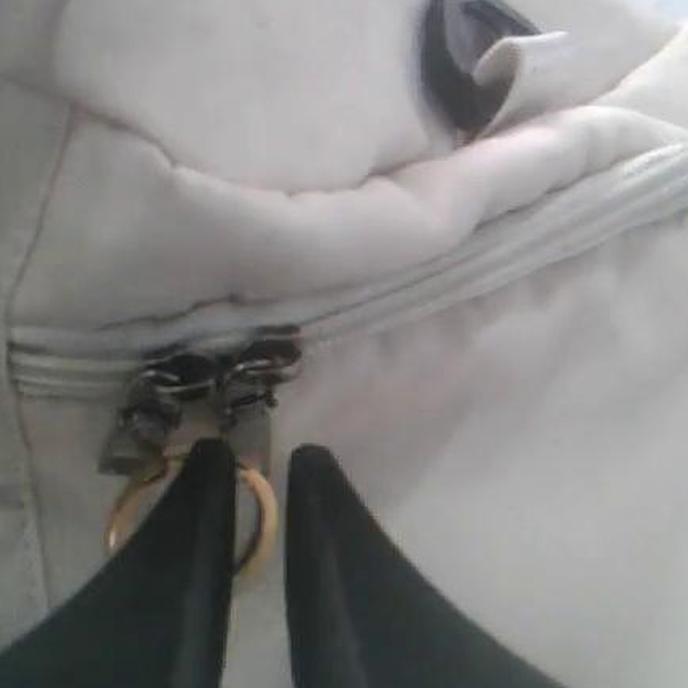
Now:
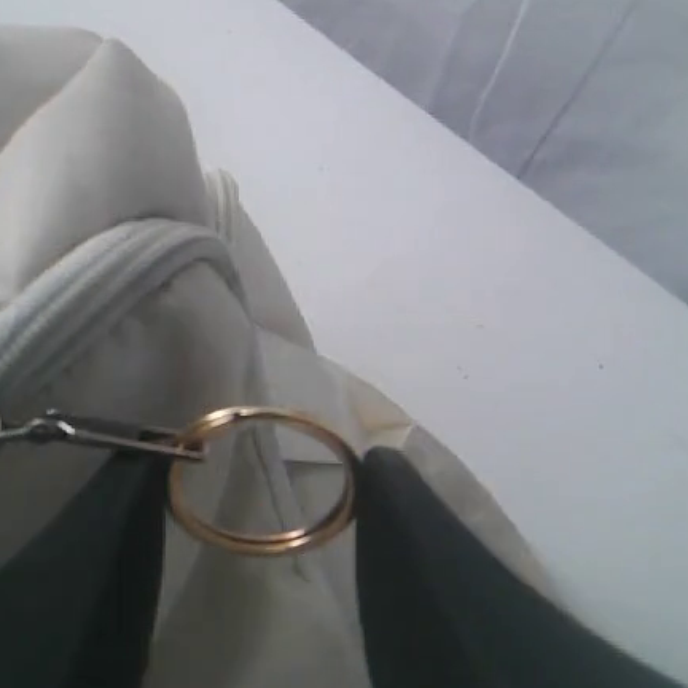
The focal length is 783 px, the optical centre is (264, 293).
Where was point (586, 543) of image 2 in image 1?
out of view
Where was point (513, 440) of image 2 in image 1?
out of view
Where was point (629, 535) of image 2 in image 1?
out of view
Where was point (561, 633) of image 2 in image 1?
on the gripper
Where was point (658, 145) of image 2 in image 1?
out of view
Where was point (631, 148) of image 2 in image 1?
out of view
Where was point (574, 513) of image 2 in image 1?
out of view
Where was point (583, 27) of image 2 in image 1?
out of view
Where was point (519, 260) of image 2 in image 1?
out of view
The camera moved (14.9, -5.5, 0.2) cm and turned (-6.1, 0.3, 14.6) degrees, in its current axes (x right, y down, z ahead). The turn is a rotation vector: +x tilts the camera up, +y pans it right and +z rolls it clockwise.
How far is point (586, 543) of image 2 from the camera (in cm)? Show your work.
In image 1: out of view, so can't triangulate
Depth ≈ 31.7 cm
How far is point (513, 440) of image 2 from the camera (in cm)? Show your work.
In image 1: out of view, so can't triangulate
Depth ≈ 33.9 cm
